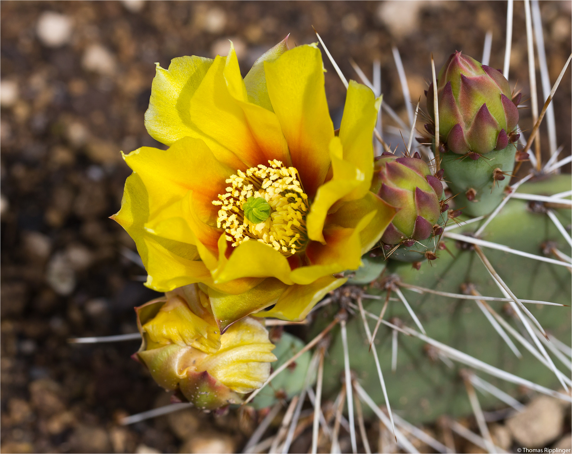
Input: What depth would a depth sensor at the camera report for the yellow petal at <302, 111>? Roughly is fine.
Output: roughly 17cm
Input: From this vantage point, how far off is the small stone at <537, 422>? Roughly is fine.
Output: roughly 28cm
Input: I want to know how far the small stone at <537, 422> is from the yellow petal at <302, 111>. Roughly is fine.
Output: roughly 17cm
Input: Are the camera and the spot at <181, 373> separated by more than 10cm? (Y/N)
Output: Y
Input: distance from the spot at <105, 167> to the spot at <160, 350>? Roughly is fine.
Output: roughly 17cm
Input: How far from the spot at <427, 31> is the spot at <181, 373>? Roughly is fine.
Output: roughly 24cm
